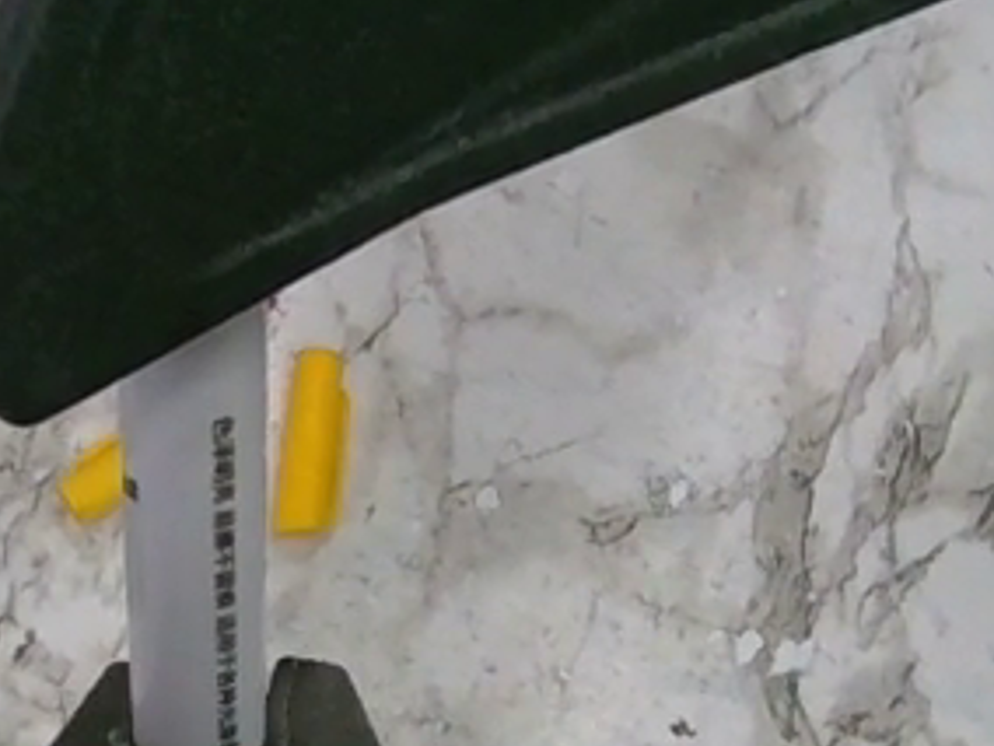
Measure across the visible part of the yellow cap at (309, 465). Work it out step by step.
True size ≈ 4.0 cm
Endpoints: (303, 533), (321, 351)
Size in pixels = √((321 - 303)² + (533 - 351)²) = 183 px
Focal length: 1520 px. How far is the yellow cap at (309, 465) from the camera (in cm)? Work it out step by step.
Depth = focal length × true size / size in pixels = 1520 × 4.0 / 183 = 33.2 cm
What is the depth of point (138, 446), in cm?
10.2
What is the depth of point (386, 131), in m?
0.091
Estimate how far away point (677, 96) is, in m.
0.093
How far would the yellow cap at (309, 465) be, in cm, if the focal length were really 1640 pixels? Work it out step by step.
Depth = focal length × true size / size in pixels = 1640 × 4.0 / 183 = 35.8 cm
